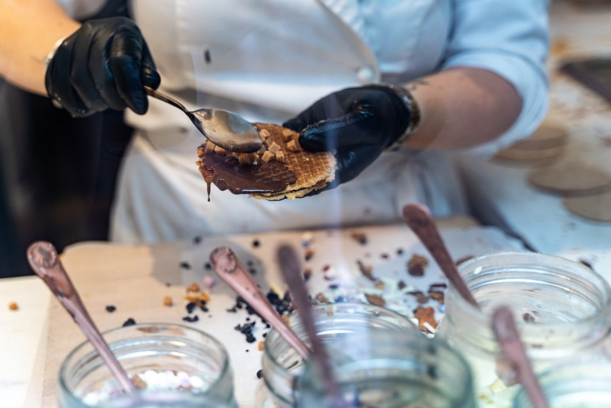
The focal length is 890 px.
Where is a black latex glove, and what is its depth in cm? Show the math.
Location: (352, 126)
Opposite edges: (301, 144), (407, 108)
Size in pixels = sqrt((407 - 301)**2 + (144 - 108)**2) = 112 px
Physical size ~ 8.6 cm
Depth = focal length * physical size / size in pixels = 890 * 8.6 / 112 = 68.3 cm
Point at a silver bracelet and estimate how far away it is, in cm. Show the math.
Location: (412, 116)
Opposite edges: (400, 147), (406, 89)
Size in pixels = sqrt((406 - 400)**2 + (147 - 89)**2) = 58 px
Physical size ~ 4.9 cm
Depth = focal length * physical size / size in pixels = 890 * 4.9 / 58 = 75.2 cm
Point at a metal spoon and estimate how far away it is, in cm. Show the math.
Location: (73, 304)
Opposite edges: (33, 244), (132, 391)
Size in pixels = sqrt((132 - 33)**2 + (391 - 244)**2) = 177 px
Physical size ~ 11.0 cm
Depth = focal length * physical size / size in pixels = 890 * 11.0 / 177 = 55.3 cm
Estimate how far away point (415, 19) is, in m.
0.809
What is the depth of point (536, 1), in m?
0.861
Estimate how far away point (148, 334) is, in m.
0.553
